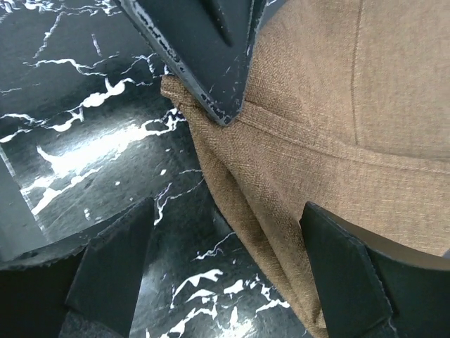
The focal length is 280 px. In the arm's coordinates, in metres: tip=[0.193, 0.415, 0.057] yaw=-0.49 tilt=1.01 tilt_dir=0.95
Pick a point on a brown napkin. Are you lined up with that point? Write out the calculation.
Brown napkin: at (341, 128)
Going straight down, the gripper lands at: (213, 208)
Gap right in the image ≈ 0.092 m
Gap up in the image ≈ 0.057 m
Image right, in the arm's axes = (cos(yaw), sin(yaw)) = (cos(-0.49), sin(-0.49)) = (0.882, -0.471)
Image up, in the arm's axes = (-sin(yaw), cos(yaw)) = (0.471, 0.882)
Move = gap right × image right + gap up × image up = 0.092 × (0.882, -0.471) + 0.057 × (0.471, 0.882) = (0.108, 0.007) m
New position = tip + move = (0.193, 0.415) + (0.108, 0.007) = (0.301, 0.422) m
Length of the move = √(0.108² + 0.007²) = 0.108 m
Lined up (within 0.02 m)? 0.108 ≥ 0.02, so no
